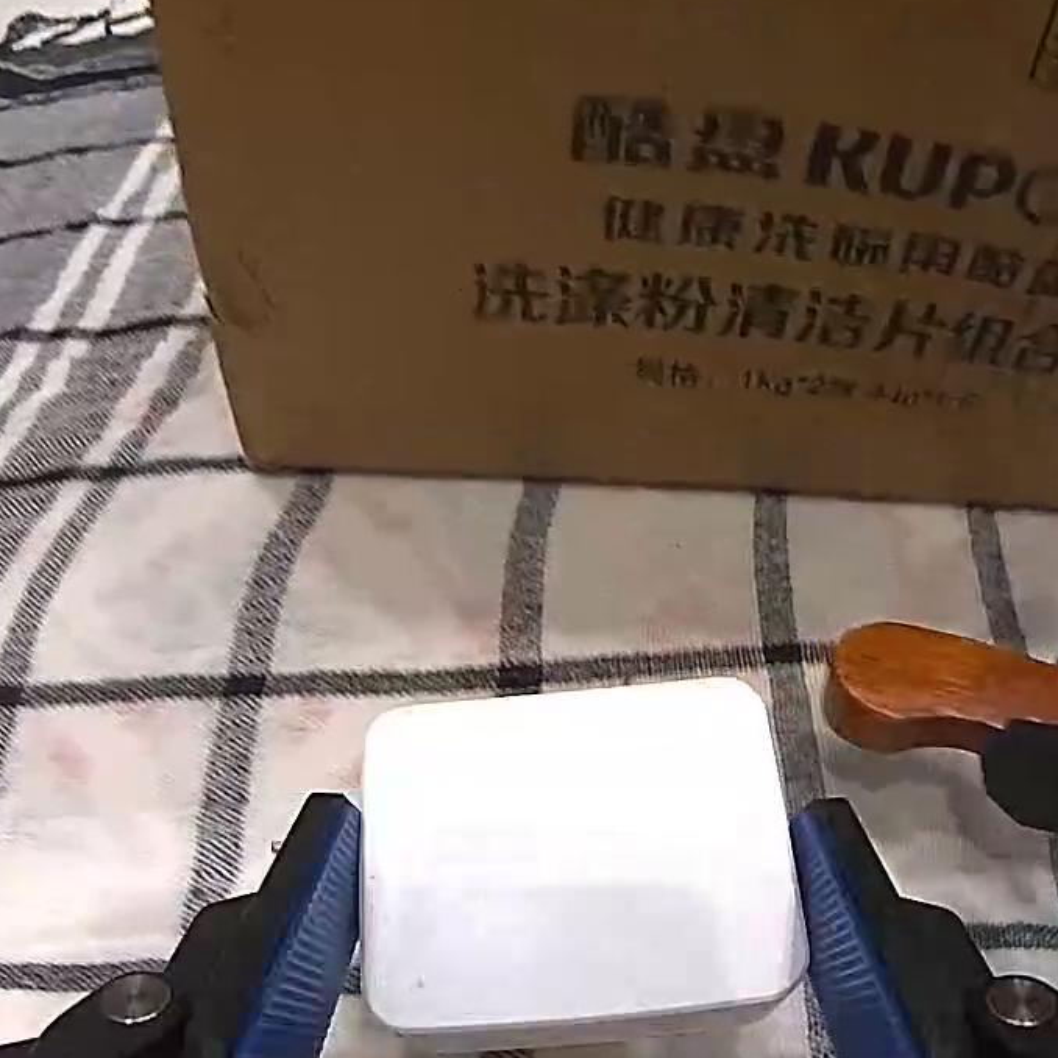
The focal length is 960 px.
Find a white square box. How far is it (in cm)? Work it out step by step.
Position in the image: (573, 863)
Edges: (362, 886), (789, 848)
Size in the image = sqrt((789 - 362)^2 + (886 - 848)^2) = 429 px
Actual size ≈ 5.2 cm
Depth = focal length * actual size / size in the image = 960 * 5.2 / 429 = 11.6 cm
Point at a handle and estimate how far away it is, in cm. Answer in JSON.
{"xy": [902, 687], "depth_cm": 14.6}
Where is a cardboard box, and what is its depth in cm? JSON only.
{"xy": [643, 102], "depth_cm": 13.4}
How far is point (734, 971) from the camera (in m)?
0.105
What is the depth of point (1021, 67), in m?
0.123
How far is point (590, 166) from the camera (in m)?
0.143
